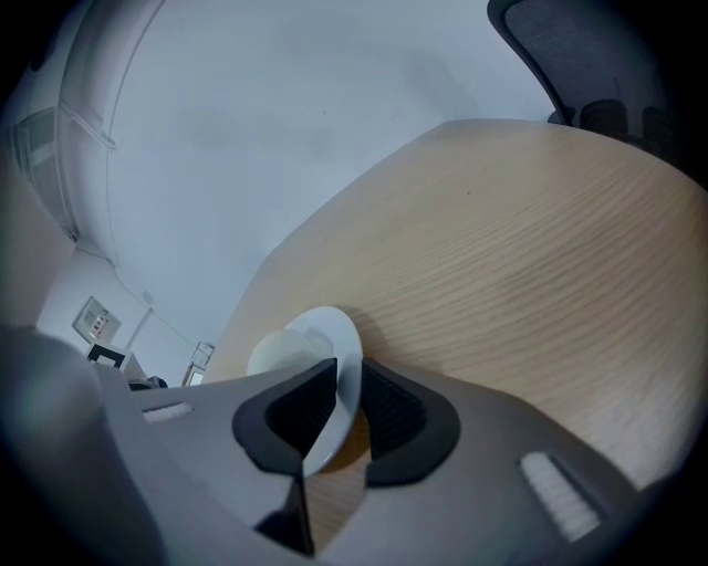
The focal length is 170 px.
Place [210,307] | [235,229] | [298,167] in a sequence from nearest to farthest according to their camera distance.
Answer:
[298,167], [235,229], [210,307]

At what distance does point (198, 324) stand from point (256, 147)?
1984 millimetres

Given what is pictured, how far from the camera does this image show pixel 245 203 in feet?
1.957

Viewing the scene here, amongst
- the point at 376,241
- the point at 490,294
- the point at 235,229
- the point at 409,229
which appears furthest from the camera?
the point at 235,229

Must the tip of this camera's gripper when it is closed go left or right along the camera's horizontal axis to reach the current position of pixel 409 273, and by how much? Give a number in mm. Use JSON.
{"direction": "right", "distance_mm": 56}

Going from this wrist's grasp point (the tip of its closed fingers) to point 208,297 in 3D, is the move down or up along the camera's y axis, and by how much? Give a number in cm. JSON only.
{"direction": "down", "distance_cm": 9.3}

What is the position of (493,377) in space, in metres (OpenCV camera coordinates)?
(0.071, 0.049, 0.062)

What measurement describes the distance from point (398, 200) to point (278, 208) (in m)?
0.555

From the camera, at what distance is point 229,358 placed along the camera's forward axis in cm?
34.4

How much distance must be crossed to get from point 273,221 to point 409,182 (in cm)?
59.8

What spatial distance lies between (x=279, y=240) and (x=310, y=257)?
1.551 feet

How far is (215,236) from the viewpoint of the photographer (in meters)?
0.705

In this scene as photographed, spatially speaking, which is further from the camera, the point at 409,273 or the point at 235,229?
the point at 235,229

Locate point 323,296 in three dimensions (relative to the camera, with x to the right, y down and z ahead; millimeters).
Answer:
(-38, 22, 213)

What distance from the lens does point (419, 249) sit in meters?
0.149

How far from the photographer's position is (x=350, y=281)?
0.193 metres

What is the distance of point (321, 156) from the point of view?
0.479 m

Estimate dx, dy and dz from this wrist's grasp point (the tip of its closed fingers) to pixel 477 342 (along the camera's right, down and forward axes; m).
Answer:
(0.076, -0.018, -0.029)

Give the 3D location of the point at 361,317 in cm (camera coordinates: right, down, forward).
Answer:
(0.8, 3.5, 15.0)

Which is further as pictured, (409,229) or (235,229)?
(235,229)

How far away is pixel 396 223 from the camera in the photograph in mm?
198

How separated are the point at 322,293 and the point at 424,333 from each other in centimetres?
14.6

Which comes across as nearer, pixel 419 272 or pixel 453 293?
pixel 453 293

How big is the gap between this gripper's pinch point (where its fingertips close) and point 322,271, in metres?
0.168

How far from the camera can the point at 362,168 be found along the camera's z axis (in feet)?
1.633

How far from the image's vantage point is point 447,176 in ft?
0.605

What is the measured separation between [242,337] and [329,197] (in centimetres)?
52.4
